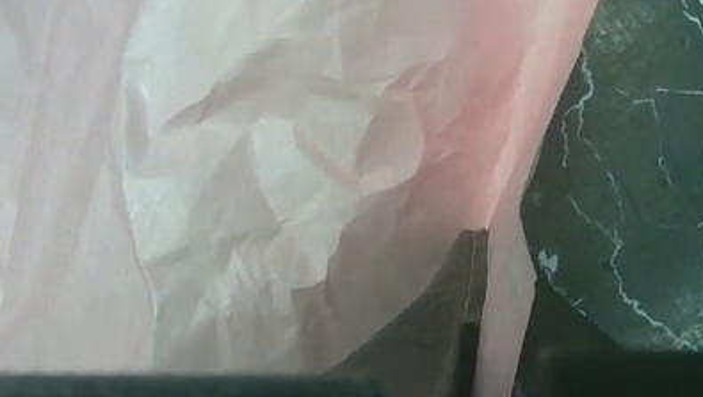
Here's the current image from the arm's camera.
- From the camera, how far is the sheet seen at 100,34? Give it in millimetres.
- 248 millimetres
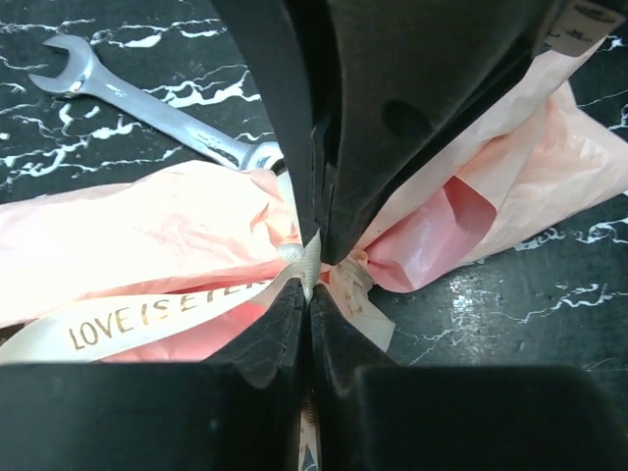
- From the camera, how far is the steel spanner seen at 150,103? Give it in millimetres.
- 288 millimetres
